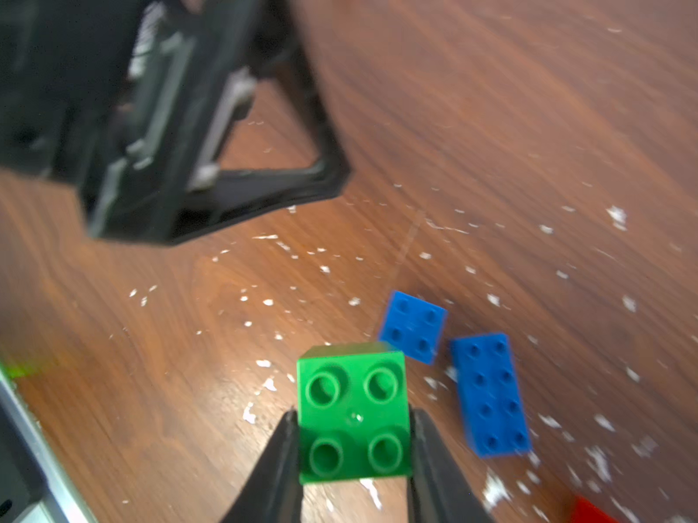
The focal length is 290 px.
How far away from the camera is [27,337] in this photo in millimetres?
225

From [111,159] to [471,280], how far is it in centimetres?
21.0

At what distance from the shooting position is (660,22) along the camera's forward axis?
0.263 m

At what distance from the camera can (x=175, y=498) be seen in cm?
19.3

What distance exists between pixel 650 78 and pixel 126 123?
0.372 metres

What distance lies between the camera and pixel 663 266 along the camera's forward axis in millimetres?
212

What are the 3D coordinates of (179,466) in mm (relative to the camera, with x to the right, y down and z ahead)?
(-115, 130, 197)

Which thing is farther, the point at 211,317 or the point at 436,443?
the point at 211,317

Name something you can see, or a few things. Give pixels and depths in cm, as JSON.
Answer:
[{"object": "green brick", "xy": [350, 441], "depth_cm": 8.4}]

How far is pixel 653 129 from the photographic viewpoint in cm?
23.8

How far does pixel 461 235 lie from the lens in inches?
8.83

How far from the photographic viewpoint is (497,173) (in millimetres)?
235

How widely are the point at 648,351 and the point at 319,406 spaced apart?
23.9cm

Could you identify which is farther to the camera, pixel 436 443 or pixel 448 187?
pixel 448 187

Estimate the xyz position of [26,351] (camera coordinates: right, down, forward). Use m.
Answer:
(-0.249, 0.065, 0.223)

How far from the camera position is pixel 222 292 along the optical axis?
0.224m

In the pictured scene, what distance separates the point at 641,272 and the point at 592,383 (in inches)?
3.33

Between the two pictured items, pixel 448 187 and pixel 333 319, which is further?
pixel 448 187
